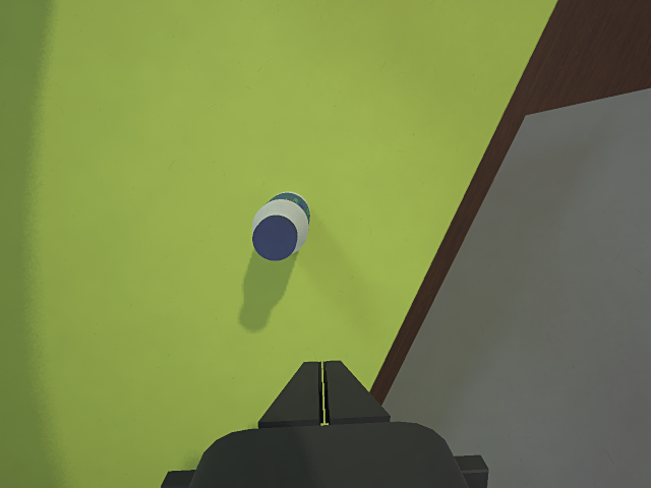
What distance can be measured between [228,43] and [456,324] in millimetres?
847

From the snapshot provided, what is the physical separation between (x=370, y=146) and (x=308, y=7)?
134mm

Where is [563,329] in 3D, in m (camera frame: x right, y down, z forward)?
(0.413, 0.150, 0.594)

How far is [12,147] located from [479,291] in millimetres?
904

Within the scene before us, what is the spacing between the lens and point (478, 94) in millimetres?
327

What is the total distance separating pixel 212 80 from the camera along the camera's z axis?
1.045ft

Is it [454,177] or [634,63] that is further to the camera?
[634,63]

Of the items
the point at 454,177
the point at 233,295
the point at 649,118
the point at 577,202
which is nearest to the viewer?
the point at 454,177

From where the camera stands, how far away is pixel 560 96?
948mm

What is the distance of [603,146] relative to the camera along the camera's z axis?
0.653 meters

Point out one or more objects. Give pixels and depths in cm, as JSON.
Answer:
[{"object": "bottle", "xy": [279, 229], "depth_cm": 22.9}]

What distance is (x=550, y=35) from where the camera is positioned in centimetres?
91.1

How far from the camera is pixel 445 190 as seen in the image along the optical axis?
34.8 centimetres

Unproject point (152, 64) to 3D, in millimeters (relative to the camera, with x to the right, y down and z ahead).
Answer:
(-160, -165, 314)

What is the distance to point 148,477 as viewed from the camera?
0.423 m

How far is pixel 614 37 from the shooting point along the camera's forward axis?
91.6 cm

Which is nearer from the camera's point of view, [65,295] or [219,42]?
[219,42]

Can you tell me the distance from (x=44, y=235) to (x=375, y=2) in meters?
0.395
